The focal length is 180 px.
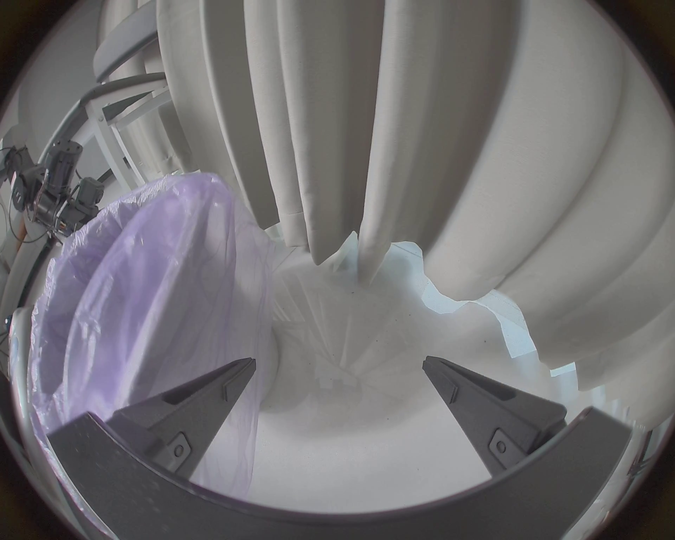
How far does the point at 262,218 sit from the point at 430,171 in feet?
1.027

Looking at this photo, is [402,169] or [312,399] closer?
[402,169]

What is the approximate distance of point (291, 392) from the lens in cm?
23.7

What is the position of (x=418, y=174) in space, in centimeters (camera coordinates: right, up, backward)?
(12.0, 14.1, -23.5)

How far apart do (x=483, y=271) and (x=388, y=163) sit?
0.628 feet

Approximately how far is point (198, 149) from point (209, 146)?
0.112ft

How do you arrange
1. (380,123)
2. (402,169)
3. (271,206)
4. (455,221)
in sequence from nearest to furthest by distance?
1. (380,123)
2. (402,169)
3. (455,221)
4. (271,206)

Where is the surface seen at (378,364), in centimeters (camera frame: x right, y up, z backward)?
(6.3, -14.3, -26.1)

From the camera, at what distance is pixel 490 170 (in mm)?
137

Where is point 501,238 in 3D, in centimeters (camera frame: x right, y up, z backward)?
(18.8, 3.8, -16.3)

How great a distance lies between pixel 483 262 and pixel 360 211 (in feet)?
0.673

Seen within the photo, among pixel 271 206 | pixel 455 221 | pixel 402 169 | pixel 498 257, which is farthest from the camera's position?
pixel 271 206

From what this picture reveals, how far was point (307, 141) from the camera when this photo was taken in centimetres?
15.9

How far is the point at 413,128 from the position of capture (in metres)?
0.121

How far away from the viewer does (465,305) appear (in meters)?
0.311

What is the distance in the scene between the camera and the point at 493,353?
0.251m

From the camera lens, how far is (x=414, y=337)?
283 mm

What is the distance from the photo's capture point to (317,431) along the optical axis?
0.203 metres

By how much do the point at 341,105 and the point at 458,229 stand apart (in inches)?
7.93

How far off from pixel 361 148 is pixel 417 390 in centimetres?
34.8

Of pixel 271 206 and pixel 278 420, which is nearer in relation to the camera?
pixel 278 420

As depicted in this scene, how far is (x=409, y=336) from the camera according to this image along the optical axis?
0.284m
